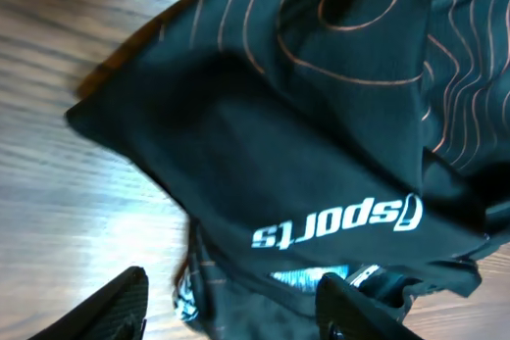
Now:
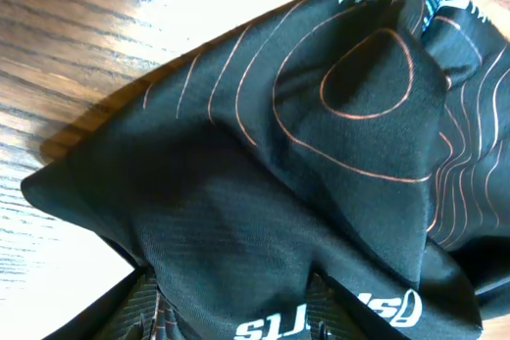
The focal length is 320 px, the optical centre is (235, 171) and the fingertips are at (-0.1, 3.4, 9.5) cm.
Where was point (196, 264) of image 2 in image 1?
[212, 177]
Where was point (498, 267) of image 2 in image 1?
out of view
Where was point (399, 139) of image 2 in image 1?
[390, 44]
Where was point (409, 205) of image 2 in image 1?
[403, 107]
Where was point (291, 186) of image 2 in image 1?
[297, 106]
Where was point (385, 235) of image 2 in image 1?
[384, 142]
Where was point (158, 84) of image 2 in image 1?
[172, 19]
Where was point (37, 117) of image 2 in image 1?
[72, 58]
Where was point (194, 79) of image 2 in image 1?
[204, 14]
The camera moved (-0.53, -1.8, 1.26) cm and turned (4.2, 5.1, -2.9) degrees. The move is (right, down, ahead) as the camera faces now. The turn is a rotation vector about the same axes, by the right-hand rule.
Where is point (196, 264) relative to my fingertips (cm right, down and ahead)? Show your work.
Same point in image 1: (212, 177)
Lens distortion: small
With the camera's turn undone = (212, 177) rotated by (-4.2, -5.1, 2.9) degrees = (182, 199)
Disparity in y = 199 − 264 = -65 px
Pixels from centre = 199 − 171 = 28 px
Depth = (focal length × move down − pixels from centre × move ahead) / disparity = (320 × (-1.8) − 28 × 1.26) / (-65) = (-576 − 35.28) / (-65) = -611.28 / (-65) = 9.4 cm
Right of the camera = (x − centre x) × depth / focal length = (196 − 235) × 9.4 / 320 = -1.1 cm
Down from the camera = (y − centre y) × depth / focal length = (264 − 171) × 9.4 / 320 = 2.7 cm
Offset = (right, down, depth) − fingertips = (-1.1, 2.7, 9.4) − (-0.1, 3.4, 9.5) = (-1.0, -0.7, -0.1) cm
Between the fingers? yes
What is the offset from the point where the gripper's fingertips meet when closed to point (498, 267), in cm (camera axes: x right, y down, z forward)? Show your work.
Same point in image 1: out of view, so can't triangulate
Estimated depth ≈ 14.0 cm
Right of the camera ≈ 11.7 cm
Down from the camera ≈ 4.3 cm
Offset = (right, down, depth) − fingertips = (11.7, 4.3, 14.0) − (-0.1, 3.4, 9.5) = (11.8, 0.9, 4.5) cm
Between the fingers? no
